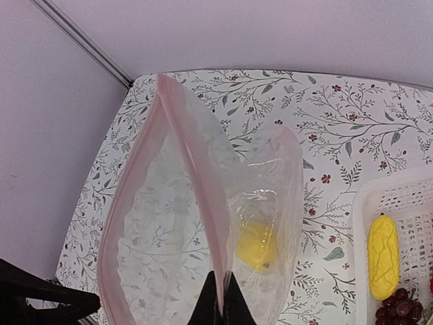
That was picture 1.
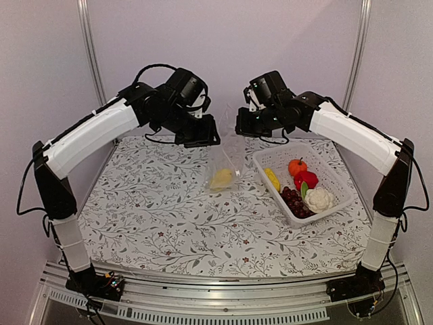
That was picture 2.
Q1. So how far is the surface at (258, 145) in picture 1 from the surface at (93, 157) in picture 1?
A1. 21.2 in.

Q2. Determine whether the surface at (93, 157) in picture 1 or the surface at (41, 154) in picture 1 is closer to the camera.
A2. The surface at (41, 154) in picture 1.

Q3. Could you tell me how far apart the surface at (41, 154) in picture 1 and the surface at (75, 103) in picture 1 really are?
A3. 7.3 in.

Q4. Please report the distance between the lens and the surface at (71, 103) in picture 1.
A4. 22.8 in.

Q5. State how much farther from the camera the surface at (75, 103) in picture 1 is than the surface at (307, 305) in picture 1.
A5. 11.9 in.

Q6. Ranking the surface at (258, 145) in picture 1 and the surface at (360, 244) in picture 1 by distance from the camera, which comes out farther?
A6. The surface at (258, 145) in picture 1.

